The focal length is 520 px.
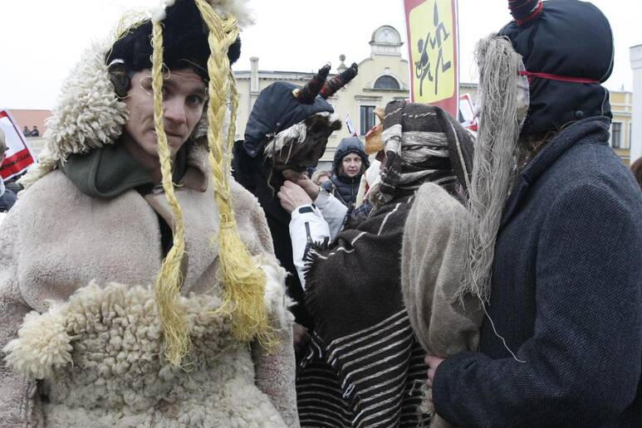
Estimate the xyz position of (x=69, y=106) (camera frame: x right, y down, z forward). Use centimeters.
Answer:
(-71, -30, 140)

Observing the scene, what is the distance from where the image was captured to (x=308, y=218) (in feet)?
7.38

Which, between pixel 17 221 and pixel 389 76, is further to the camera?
pixel 389 76

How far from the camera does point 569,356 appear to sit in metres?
1.20

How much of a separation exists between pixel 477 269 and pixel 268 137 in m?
1.33

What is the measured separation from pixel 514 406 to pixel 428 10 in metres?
3.14

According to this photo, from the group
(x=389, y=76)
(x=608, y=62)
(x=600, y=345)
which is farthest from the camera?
(x=389, y=76)

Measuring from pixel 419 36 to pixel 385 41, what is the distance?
30.8 m

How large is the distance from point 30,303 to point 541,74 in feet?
4.80

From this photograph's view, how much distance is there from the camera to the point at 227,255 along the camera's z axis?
1.35 metres

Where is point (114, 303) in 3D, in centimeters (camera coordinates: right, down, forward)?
(-53, 23, 130)

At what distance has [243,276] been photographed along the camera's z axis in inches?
52.6

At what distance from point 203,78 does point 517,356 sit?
3.66ft

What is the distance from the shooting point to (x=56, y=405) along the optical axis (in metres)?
1.33

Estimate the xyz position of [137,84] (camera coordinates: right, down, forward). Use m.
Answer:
(-0.52, -0.37, 1.42)

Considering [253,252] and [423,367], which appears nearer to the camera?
[253,252]

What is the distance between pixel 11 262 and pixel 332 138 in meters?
29.4

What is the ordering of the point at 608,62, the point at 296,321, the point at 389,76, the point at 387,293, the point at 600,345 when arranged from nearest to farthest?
the point at 600,345 < the point at 608,62 < the point at 387,293 < the point at 296,321 < the point at 389,76

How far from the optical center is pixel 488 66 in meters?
1.43

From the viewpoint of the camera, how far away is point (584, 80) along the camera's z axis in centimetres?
139

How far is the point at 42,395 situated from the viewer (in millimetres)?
1355

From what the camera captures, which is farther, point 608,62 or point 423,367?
point 423,367

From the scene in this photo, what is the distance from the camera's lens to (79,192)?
1407 millimetres
